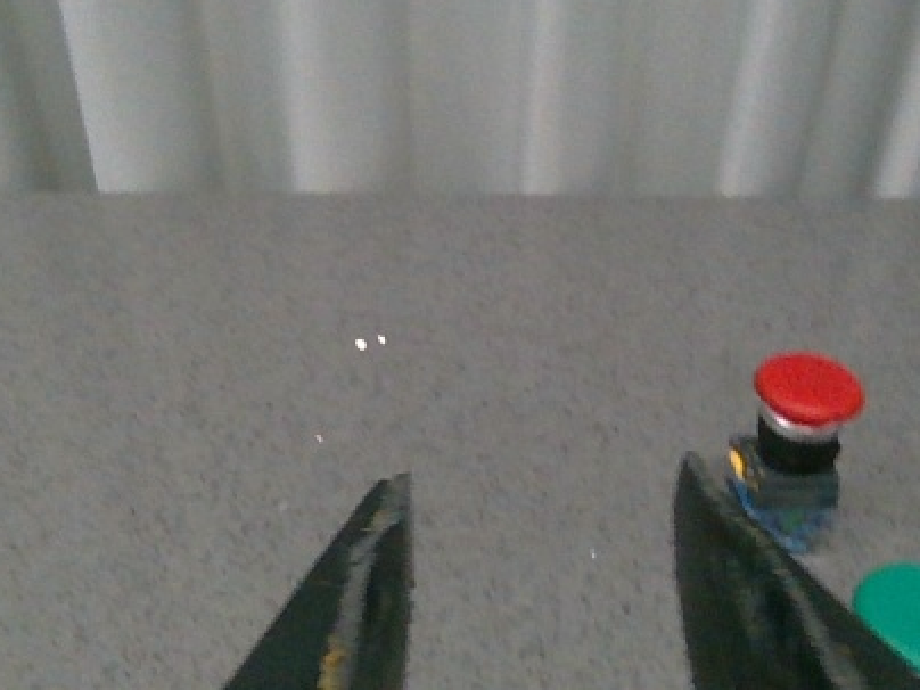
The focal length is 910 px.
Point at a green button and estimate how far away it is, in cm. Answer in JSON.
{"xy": [918, 609], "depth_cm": 24.2}
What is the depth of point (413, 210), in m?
0.64
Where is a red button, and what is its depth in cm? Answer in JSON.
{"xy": [807, 388], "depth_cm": 32.9}
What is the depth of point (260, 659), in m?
0.07
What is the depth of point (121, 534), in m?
0.37
